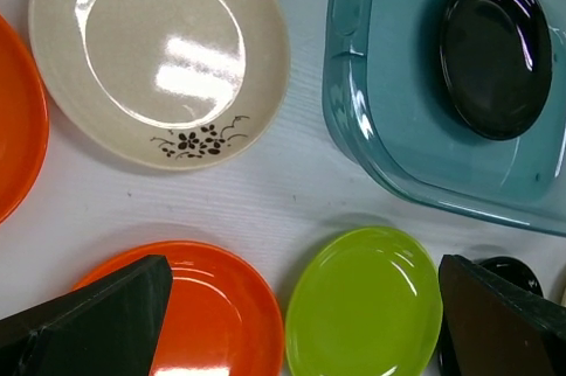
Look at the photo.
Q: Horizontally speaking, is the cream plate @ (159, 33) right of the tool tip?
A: No
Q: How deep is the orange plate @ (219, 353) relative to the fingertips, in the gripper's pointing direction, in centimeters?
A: 4.2
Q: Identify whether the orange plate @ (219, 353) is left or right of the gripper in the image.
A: left
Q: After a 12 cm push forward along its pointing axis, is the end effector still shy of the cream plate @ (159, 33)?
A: Yes
